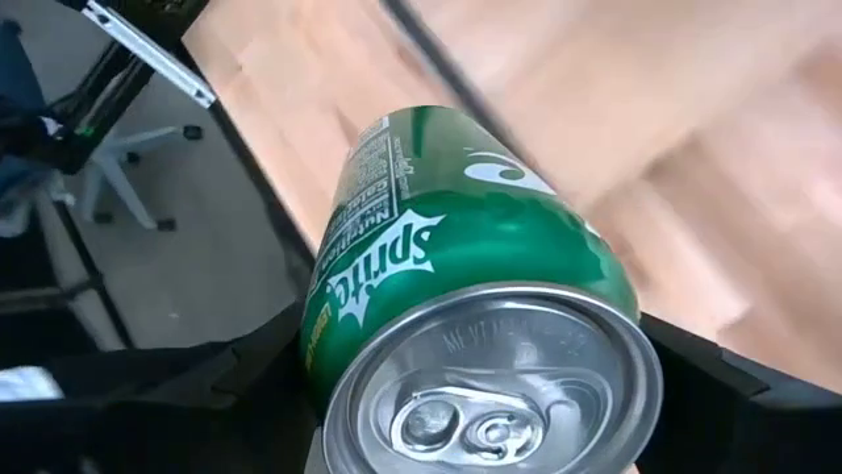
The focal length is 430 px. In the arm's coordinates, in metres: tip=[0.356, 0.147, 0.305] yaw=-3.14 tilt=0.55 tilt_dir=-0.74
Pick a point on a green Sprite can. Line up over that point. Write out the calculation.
Green Sprite can: pixel (459, 250)
Going straight down, the gripper lands at: (470, 309)
Error right in the picture ≈ 0.013 m (as if seen from straight overhead; perspective puts the point's pixel left of the landing spot)
Error up in the picture ≈ 0.016 m
Picture right, in the arm's axes = (cos(yaw), sin(yaw)) = (cos(-3.14), sin(-3.14)) = (-1.000, -0.002)
Picture up, in the arm's axes = (-sin(yaw), cos(yaw)) = (0.002, -1.000)
Move = error right * picture right + error up * picture up = 0.013 * (-1.000, -0.002) + 0.016 * (0.002, -1.000) = (-0.013, -0.016) m
Goal = tip + move = (0.356, 0.147) + (-0.013, -0.016) = (0.343, 0.131) m
Length of the move = sqrt((-0.013)^2 + (-0.016)^2) = 0.021 m
Lined up before the move (within 0.02 m)? 0.021 >= 0.02, so no
